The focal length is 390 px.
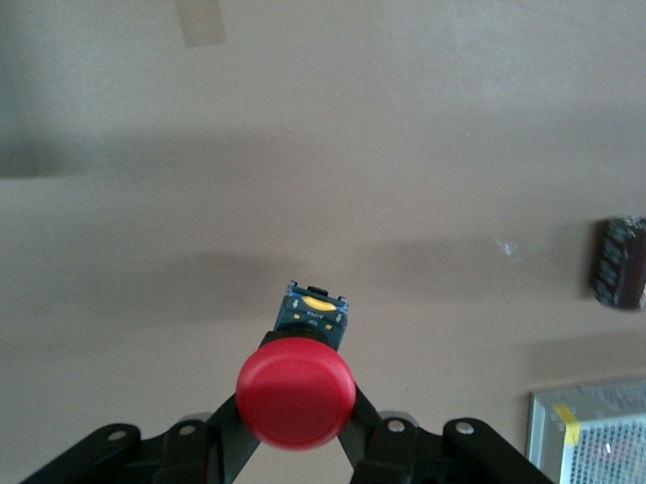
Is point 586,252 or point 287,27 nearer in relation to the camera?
point 287,27

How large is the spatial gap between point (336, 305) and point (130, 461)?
8.4cm

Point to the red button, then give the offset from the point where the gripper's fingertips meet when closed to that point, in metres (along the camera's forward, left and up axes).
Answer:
(296, 391), offset (-0.037, -0.001, 0.015)

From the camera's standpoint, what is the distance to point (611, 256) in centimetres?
26.8

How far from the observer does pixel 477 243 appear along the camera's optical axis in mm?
270

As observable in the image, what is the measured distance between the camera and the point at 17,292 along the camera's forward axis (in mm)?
264

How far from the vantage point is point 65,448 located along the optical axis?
0.31 metres

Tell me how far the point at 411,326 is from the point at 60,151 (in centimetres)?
25.9

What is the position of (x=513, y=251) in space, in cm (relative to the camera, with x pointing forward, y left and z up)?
(27.4, -13.2, -0.4)

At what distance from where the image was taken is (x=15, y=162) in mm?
235

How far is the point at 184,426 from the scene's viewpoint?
0.12 metres

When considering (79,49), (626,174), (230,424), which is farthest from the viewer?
(626,174)

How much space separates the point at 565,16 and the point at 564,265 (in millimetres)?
161

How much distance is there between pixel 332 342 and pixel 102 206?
18.4 centimetres

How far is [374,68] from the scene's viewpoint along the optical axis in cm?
22.8

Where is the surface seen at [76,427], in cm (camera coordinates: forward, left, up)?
(30.5, 19.7, -14.3)

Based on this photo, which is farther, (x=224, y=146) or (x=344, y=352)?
(x=344, y=352)

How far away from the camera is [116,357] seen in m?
0.29
